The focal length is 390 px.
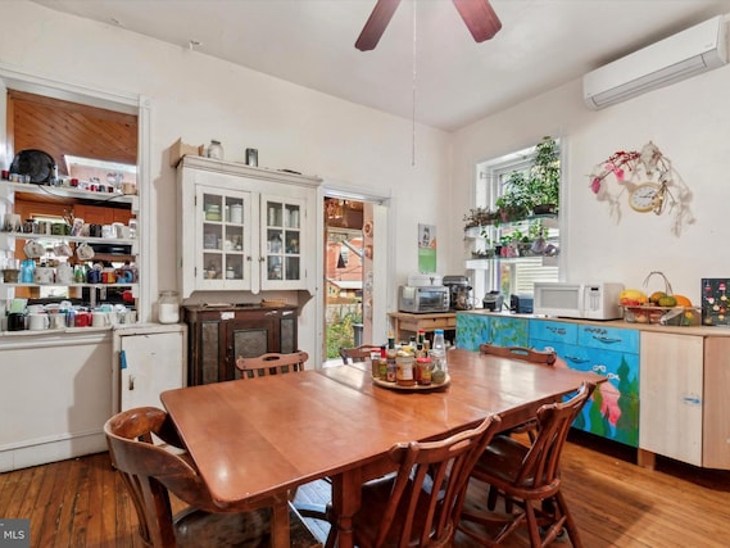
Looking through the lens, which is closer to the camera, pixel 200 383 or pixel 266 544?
pixel 266 544

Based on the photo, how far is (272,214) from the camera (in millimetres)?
3209

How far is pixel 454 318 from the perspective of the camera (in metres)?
4.18

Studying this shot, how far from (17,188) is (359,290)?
12.2ft

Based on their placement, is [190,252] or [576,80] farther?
[576,80]

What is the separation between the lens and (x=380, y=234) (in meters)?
4.45

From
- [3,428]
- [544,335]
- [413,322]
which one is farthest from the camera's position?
[413,322]

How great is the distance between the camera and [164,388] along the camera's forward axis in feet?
8.89

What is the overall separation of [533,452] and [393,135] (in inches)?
141

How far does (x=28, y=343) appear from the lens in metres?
2.44

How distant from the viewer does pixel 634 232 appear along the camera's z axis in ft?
10.6

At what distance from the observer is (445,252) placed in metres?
4.80

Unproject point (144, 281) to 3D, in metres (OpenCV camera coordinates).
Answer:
(-1.65, 0.06, 2.85)

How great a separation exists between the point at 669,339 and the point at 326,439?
2450 mm

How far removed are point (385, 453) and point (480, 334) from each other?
2.83 m

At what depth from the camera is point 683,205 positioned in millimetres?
2970

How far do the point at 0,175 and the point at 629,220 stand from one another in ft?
15.0

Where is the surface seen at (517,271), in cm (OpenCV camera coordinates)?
(163, -3, 424)

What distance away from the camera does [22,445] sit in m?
2.42

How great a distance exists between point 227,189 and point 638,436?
3.38m

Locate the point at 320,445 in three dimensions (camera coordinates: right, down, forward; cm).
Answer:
(-13, 51, 116)

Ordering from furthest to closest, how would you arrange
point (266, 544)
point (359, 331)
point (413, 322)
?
1. point (359, 331)
2. point (413, 322)
3. point (266, 544)
